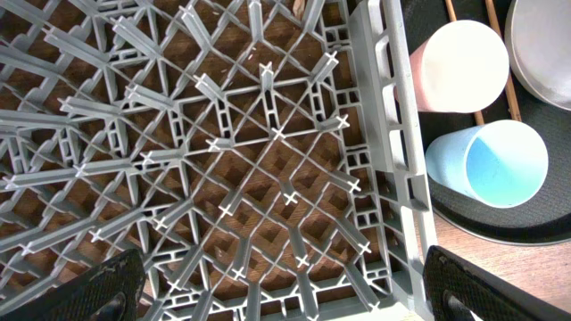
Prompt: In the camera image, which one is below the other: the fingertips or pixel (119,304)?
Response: pixel (119,304)

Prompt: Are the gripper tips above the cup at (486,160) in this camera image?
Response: no

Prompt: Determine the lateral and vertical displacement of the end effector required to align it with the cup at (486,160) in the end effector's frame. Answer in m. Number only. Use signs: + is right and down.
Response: (+0.208, +0.057)

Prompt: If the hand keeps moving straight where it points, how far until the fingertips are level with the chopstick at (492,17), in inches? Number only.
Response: 11.5

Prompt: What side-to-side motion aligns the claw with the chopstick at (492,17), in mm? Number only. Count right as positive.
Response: +233

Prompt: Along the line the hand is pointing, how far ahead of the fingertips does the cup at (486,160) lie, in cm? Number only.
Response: 19.7

